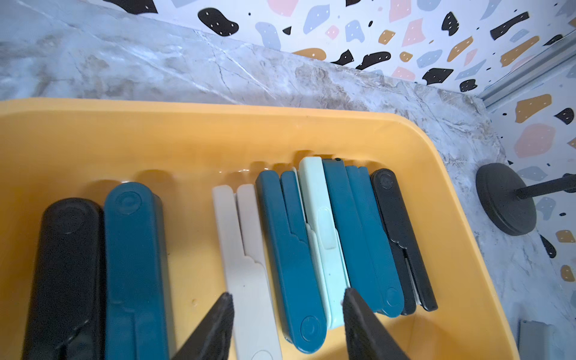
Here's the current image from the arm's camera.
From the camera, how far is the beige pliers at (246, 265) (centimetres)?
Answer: 14.9 centimetres
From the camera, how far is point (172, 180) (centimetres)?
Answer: 17.4 centimetres
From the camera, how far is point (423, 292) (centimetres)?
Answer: 19.0 centimetres
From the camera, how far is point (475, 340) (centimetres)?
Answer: 16.9 centimetres
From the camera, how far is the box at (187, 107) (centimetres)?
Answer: 12.7 centimetres
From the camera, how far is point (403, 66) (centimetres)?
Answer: 35.8 centimetres
